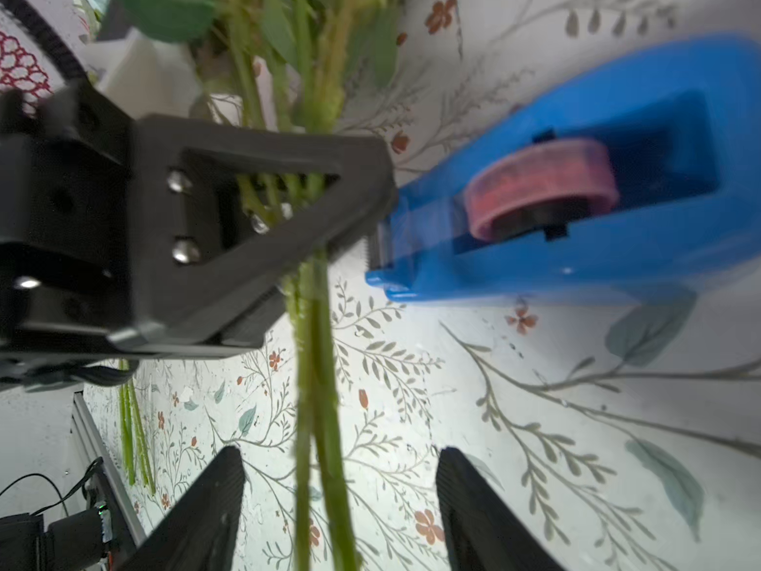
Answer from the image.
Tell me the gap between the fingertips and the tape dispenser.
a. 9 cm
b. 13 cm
a

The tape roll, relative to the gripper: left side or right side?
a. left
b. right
b

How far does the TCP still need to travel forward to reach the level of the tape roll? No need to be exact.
2 cm

